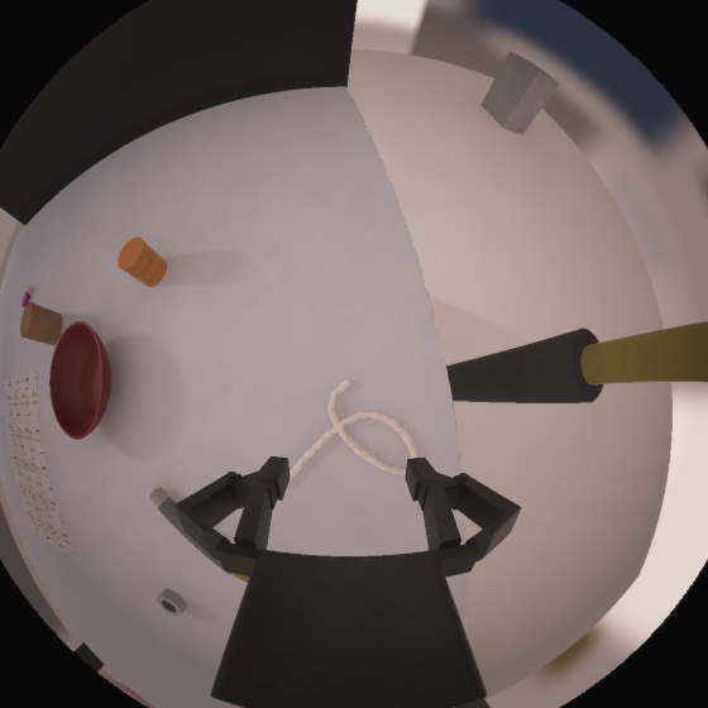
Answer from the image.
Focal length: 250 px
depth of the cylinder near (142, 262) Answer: About 0.161 m.
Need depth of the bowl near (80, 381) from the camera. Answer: About 0.166 m.
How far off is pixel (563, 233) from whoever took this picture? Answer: About 1.355 m.
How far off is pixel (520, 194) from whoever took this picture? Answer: About 1.356 m.
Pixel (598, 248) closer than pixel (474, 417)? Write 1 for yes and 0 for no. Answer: 0
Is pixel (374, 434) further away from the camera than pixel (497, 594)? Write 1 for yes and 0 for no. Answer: 0
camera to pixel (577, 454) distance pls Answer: About 1.093 m.
